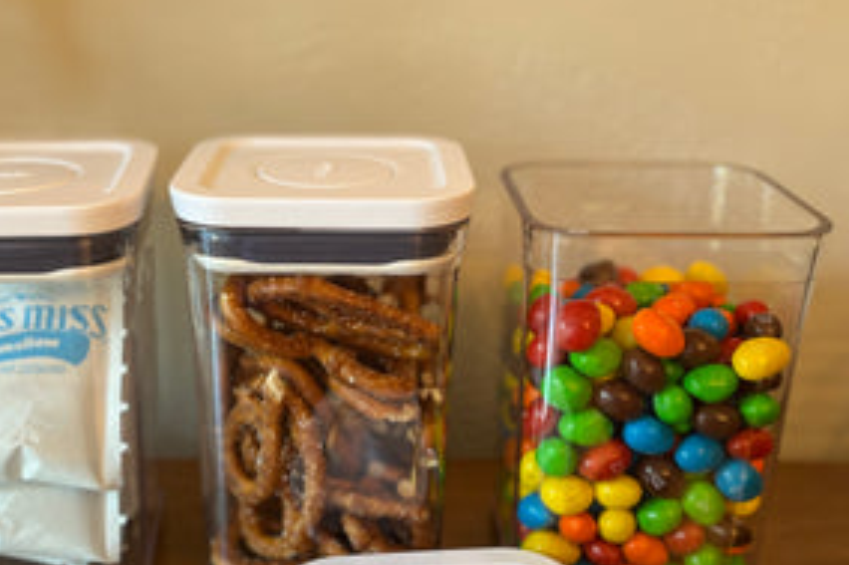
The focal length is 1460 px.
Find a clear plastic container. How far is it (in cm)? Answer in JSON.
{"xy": [7, 363], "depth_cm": 48.5}
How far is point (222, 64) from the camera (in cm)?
58.6
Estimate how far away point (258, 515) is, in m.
0.519
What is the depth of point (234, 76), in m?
0.588
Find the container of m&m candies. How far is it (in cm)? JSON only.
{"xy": [653, 372], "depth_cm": 48.4}
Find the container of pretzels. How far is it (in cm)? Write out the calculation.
Location: (321, 345)
Endpoints: (303, 560), (339, 136)
Size in the image = √((339 - 303)² + (560 - 136)²) = 426 px
Real size ≈ 14.4 cm
Distance from the camera = focal length · real size / size in the image = 1460 · 14.4 / 426 = 49.4 cm
